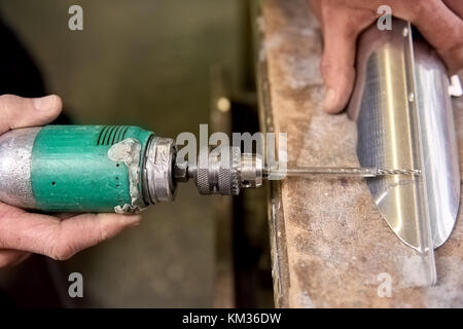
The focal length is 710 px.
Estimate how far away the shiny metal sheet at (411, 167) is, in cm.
49.8
